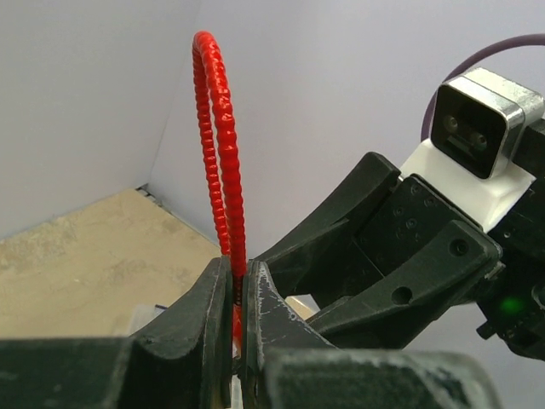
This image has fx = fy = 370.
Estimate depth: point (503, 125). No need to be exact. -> 16cm.
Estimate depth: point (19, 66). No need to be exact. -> 48cm.
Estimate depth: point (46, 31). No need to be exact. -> 49cm.
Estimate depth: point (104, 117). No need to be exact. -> 67cm.
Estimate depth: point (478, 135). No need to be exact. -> 18cm.
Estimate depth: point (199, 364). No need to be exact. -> 5cm.
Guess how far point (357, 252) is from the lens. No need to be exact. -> 22cm.
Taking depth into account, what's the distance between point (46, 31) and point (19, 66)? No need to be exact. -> 6cm.
